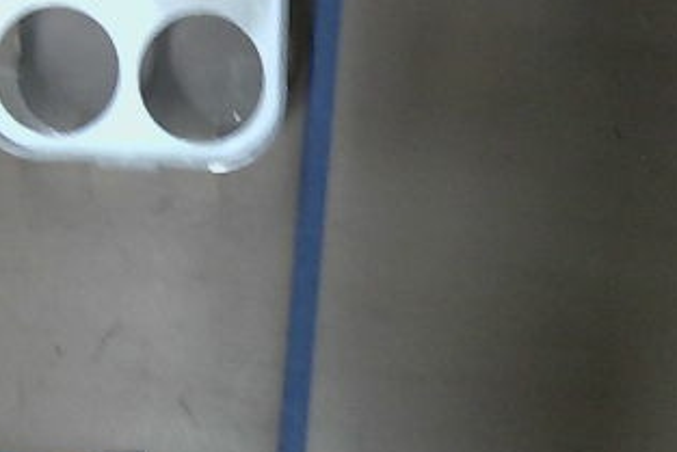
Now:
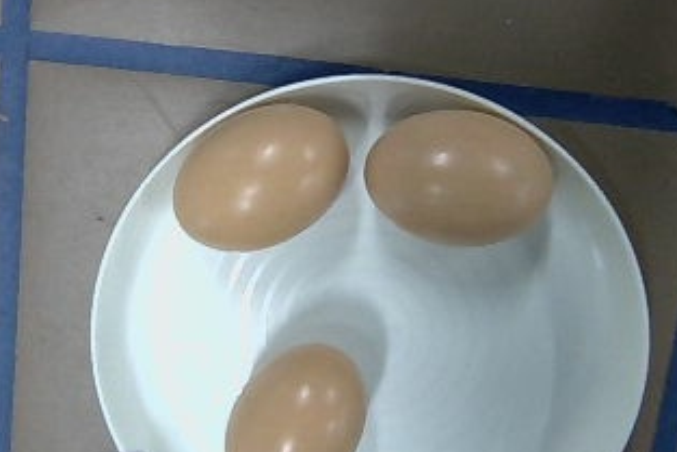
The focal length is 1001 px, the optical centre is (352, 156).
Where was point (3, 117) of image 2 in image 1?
out of view
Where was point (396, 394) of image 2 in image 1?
out of view
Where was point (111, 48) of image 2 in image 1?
out of view
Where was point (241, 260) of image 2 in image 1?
out of view
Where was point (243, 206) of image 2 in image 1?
out of view
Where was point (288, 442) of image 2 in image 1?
out of view
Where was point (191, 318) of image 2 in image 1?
out of view
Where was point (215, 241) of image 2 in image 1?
out of view
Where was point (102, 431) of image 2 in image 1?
out of view
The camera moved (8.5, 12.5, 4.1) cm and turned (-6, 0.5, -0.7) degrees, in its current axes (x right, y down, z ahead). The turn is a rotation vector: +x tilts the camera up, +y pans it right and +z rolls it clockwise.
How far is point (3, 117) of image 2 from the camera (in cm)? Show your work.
In image 1: out of view, so can't triangulate
Estimated depth ~ 34.3 cm
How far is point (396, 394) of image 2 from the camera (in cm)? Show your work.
In image 1: out of view, so can't triangulate
Estimated depth ~ 35.1 cm
